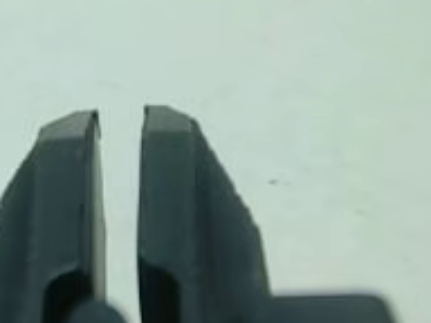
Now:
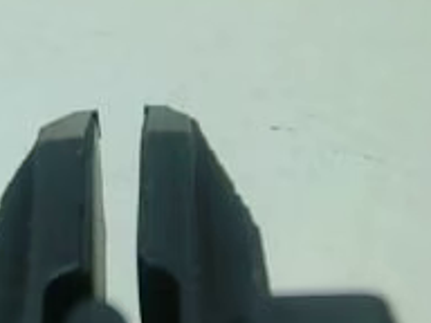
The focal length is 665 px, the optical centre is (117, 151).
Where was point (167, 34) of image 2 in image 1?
[171, 86]
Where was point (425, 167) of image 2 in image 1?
[414, 221]
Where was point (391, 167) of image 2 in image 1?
[382, 221]
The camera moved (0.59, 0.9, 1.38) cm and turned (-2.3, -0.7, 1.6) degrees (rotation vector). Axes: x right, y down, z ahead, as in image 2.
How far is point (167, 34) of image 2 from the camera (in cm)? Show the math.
In image 1: (171, 86)
Lens distortion: small
Without the rotation = (171, 86) rotated by (2.3, 0.7, -1.6) degrees = (177, 57)
Parallax in y = 57 - 34 = 23 px
Pixels from centre = 57 - 151 = -94 px
Depth = (focal length × move down - pixels from centre × move ahead) / parallax = (665 × 0.9 - (-94) × 1.38) / 23 = (598.5 - (-129.72)) / 23 = 728.22 / 23 = 31.7 cm
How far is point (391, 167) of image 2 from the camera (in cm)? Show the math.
In image 1: (382, 221)
Lens distortion: small
Without the rotation = (382, 221) rotated by (2.3, 0.7, -1.6) degrees = (392, 187)
Parallax in y = 187 - 167 = 20 px
Pixels from centre = 187 - 151 = 36 px
Depth = (focal length × move down - pixels from centre × move ahead) / parallax = (665 × 0.9 - 36 × 1.38) / 20 = (598.5 - 49.68) / 20 = 548.82 / 20 = 27.4 cm
